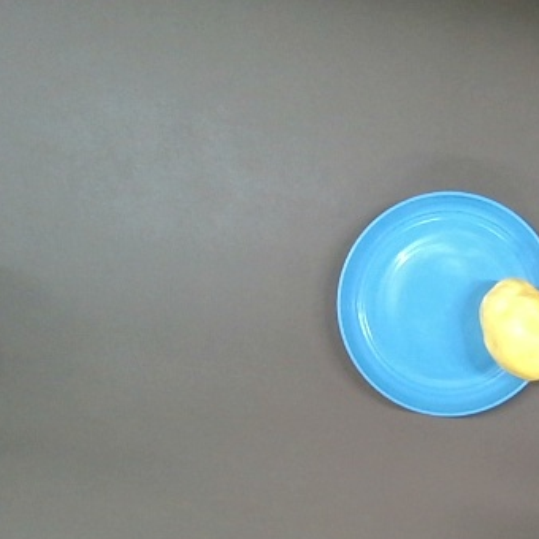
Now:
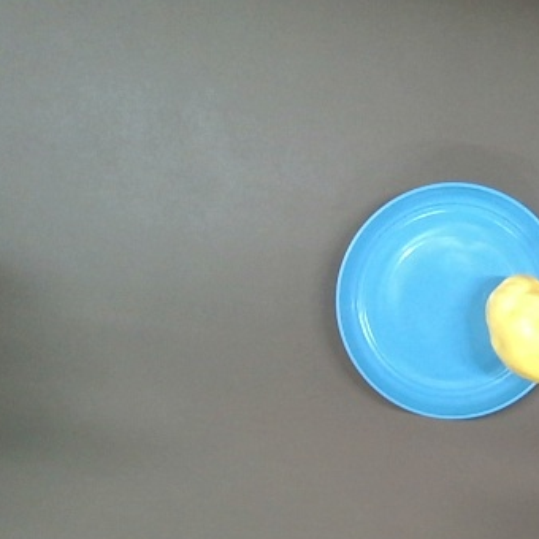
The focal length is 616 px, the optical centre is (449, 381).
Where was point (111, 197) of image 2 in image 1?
[125, 205]
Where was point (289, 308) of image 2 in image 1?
[292, 310]
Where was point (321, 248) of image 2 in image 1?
[323, 253]
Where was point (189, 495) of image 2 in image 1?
[195, 490]
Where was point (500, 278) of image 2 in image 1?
[492, 281]
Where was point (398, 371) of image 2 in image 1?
[396, 371]
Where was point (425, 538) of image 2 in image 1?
[422, 532]
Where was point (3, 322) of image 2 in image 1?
[21, 324]
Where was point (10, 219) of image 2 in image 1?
[29, 226]
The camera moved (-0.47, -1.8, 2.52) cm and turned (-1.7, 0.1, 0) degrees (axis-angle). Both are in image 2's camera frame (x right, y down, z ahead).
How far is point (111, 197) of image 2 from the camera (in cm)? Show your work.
Same point in image 1: (125, 205)
Lens distortion: small
Without the rotation = (125, 205) rotated by (1.7, -0.1, 0) degrees = (121, 185)
Disparity in y = 185 − 197 = -12 px
Pixels from centre = 185 − 381 = -196 px
Depth = (focal length × move down − pixels from centre × move ahead) ÷ disparity = (616 × (-1.8) − (-196) × 2.52) ÷ (-12) = (-1108.8 − (-493.92)) ÷ (-12) = -614.88 ÷ (-12) = 51.2 cm
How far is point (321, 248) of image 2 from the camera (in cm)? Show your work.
Same point in image 1: (323, 253)
Lens distortion: small
Without the rotation = (323, 253) rotated by (1.7, -0.1, 0) degrees = (321, 234)
Disparity in y = 234 − 248 = -14 px
Pixels from centre = 234 − 381 = -147 px
Depth = (focal length × move down − pixels from centre × move ahead) ÷ disparity = (616 × (-1.8) − (-147) × 2.52) ÷ (-14) = (-1108.8 − (-370.44)) ÷ (-14) = -738.36 ÷ (-14) = 52.7 cm
